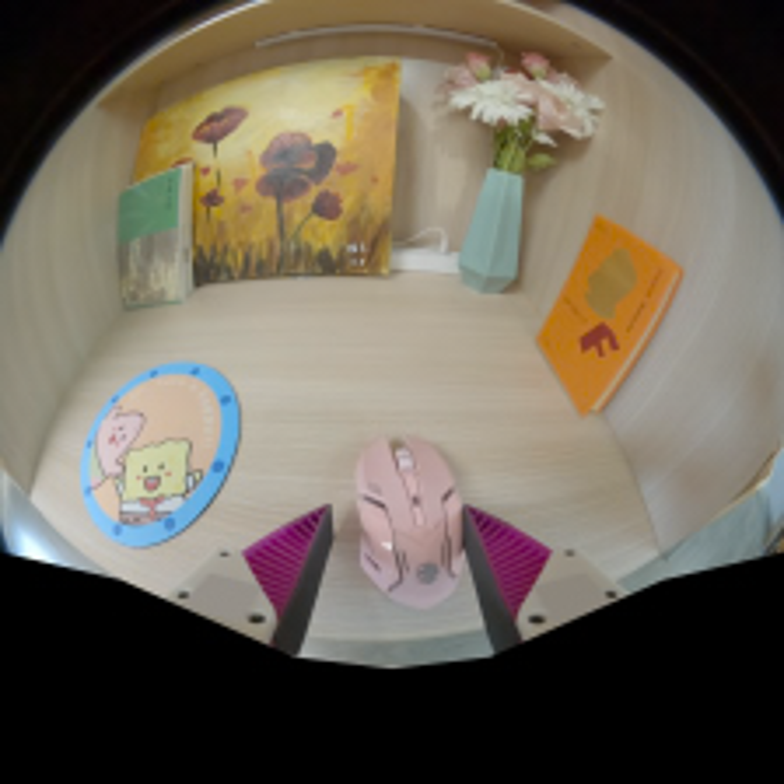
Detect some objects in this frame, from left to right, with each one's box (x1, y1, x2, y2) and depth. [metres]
1. pink computer mouse: [357, 438, 466, 609], 0.172 m
2. white power strip: [388, 248, 458, 273], 0.476 m
3. teal vase: [458, 168, 525, 294], 0.393 m
4. orange book: [539, 217, 682, 413], 0.223 m

